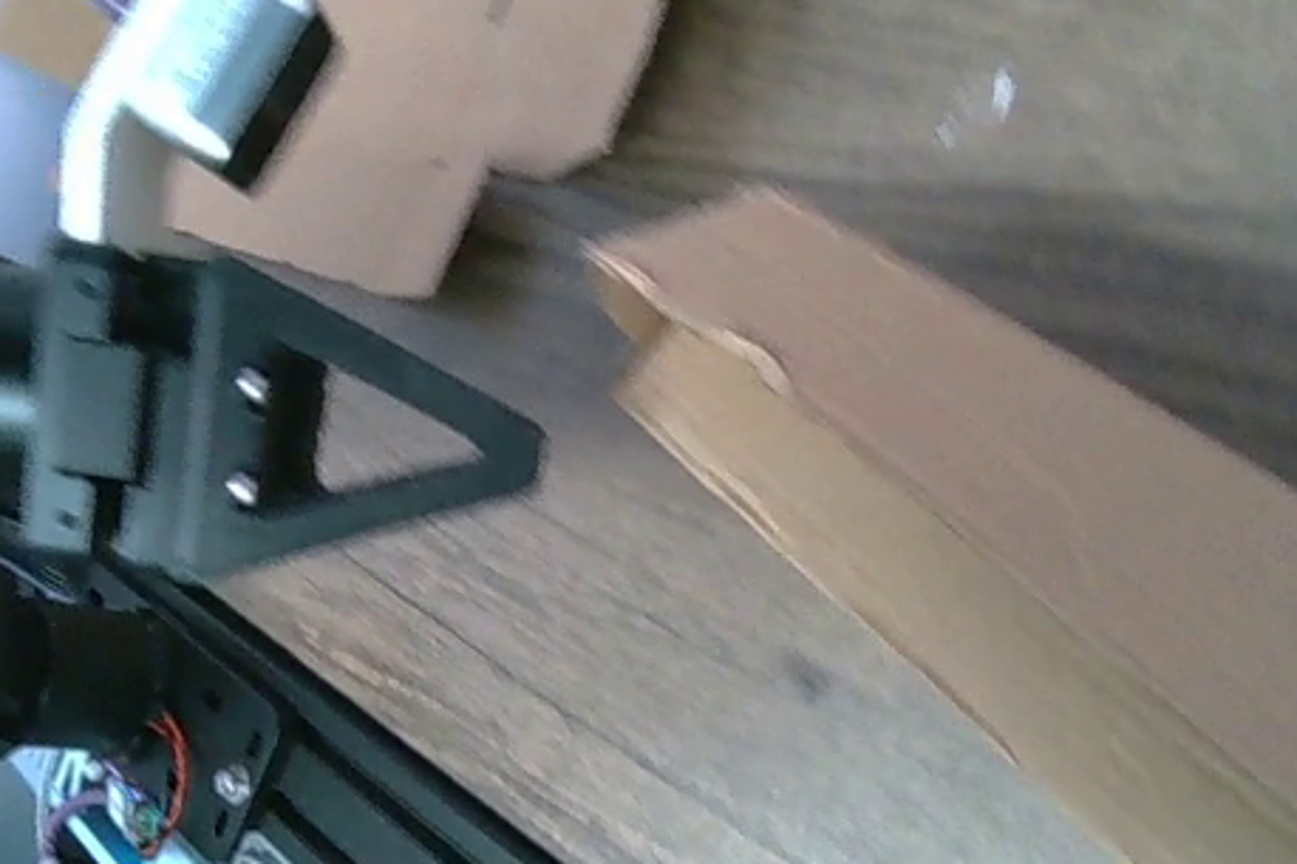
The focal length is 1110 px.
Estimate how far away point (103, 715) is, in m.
0.455
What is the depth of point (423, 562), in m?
0.417
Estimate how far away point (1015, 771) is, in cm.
27.6
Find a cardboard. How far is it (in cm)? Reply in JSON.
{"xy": [1156, 621], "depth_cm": 16.2}
